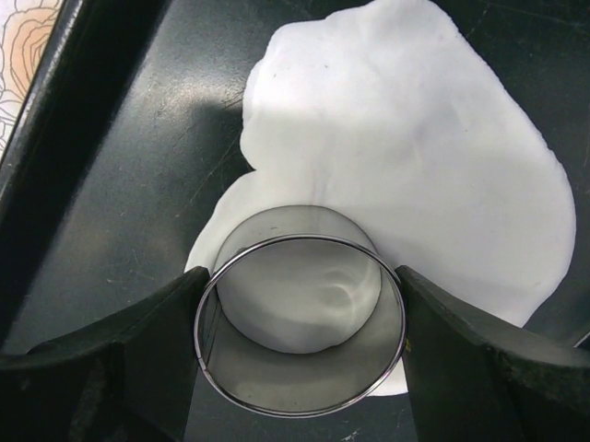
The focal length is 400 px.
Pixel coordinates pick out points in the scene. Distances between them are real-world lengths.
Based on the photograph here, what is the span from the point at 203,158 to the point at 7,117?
0.065 metres

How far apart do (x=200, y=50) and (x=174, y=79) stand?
0.013m

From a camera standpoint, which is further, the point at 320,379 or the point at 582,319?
the point at 582,319

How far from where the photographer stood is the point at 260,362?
0.478 feet

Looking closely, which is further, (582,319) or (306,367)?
(582,319)

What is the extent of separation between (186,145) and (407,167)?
75 millimetres

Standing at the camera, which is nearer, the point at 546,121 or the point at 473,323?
the point at 473,323

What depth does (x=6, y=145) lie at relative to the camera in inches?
5.35

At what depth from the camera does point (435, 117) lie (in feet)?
0.408

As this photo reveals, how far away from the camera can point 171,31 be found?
125mm

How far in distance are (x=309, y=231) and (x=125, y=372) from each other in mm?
65

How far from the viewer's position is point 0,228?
0.135 meters

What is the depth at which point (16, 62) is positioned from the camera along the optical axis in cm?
12.7

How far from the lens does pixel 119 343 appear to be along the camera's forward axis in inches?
3.13

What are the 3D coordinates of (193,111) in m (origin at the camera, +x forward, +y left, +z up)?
(0.134, 0.034, 0.037)

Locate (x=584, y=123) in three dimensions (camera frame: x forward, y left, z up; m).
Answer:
(0.139, -0.103, 0.035)

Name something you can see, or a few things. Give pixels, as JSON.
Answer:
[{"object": "steel ring cutter", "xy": [276, 378]}]

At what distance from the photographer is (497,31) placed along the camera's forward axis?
127 millimetres
